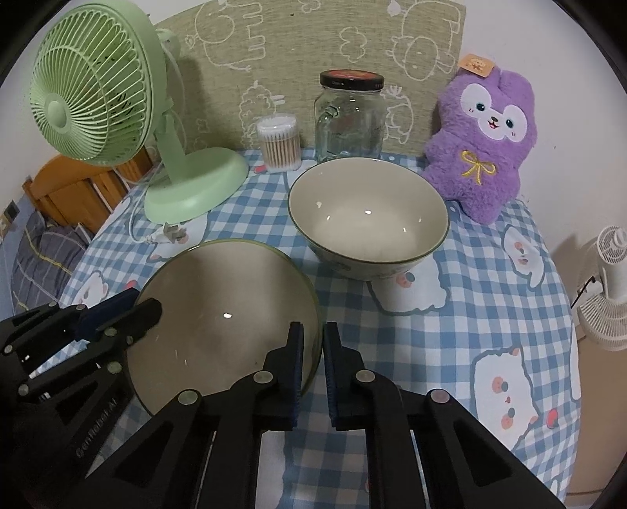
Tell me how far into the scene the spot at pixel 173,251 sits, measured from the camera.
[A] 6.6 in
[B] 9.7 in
[B] 9.7 in
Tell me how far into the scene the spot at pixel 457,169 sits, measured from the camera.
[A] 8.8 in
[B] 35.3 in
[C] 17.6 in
[A] 8.8 in
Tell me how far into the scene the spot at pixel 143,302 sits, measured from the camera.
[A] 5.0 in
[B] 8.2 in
[A] 5.0 in
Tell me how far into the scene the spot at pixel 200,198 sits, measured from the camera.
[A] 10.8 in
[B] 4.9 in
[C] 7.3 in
[A] 10.8 in
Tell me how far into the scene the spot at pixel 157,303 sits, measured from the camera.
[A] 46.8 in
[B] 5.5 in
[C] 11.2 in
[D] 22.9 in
[B] 5.5 in
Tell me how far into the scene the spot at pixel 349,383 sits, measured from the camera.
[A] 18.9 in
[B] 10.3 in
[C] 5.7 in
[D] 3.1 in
[D] 3.1 in
